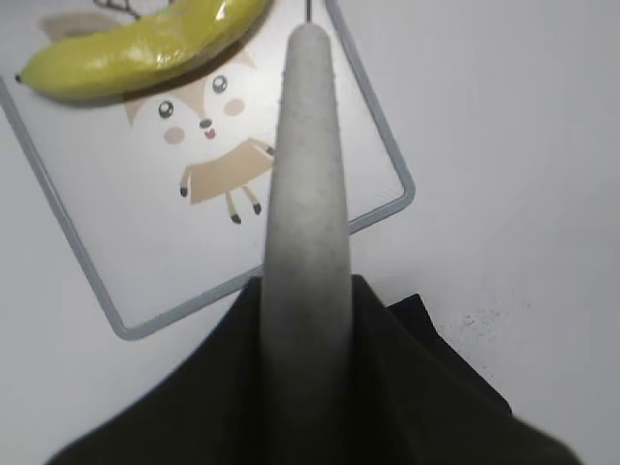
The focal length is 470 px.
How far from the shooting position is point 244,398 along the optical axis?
7.2 centimetres

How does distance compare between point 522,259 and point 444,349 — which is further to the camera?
point 522,259

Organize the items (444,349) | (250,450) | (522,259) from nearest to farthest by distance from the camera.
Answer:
(250,450), (444,349), (522,259)

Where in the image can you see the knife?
(304, 183)

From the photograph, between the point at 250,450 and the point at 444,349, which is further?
the point at 444,349

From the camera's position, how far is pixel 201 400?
69 mm

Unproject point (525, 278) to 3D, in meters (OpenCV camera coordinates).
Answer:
(0.148, 0.044, 0.332)

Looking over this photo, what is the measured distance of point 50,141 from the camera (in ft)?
1.049

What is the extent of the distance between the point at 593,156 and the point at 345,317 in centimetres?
30.7

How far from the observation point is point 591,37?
322 millimetres

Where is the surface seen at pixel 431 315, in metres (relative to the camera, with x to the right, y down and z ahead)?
(0.083, 0.070, 0.333)

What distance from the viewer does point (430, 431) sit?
0.060 m

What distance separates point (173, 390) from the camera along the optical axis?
0.072 meters

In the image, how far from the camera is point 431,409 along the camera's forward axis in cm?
6.6

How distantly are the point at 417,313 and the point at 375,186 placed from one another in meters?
0.093

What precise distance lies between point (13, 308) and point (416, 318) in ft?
0.910

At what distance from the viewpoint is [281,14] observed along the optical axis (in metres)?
0.316

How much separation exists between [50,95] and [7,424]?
0.752ft
